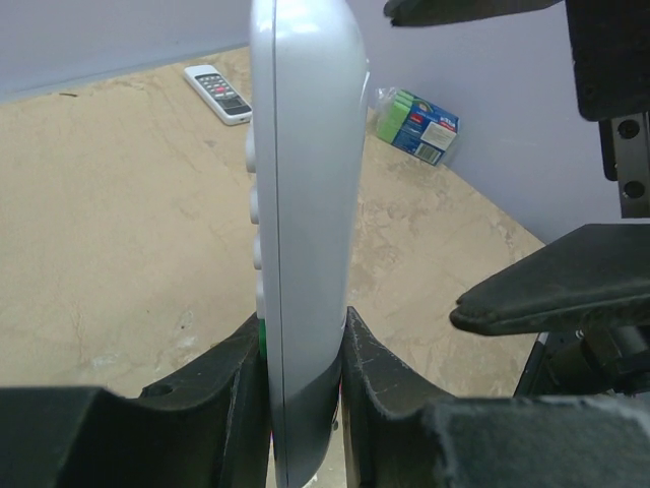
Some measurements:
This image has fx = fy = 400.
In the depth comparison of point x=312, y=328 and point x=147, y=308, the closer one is point x=312, y=328.
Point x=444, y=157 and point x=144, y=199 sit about 495 mm from each other.
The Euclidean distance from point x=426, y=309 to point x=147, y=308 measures 330 mm.
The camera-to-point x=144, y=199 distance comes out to 470 mm.
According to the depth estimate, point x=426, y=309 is 514 mm from the camera.
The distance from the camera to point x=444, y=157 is 704 mm.
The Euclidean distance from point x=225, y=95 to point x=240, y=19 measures 227 mm.
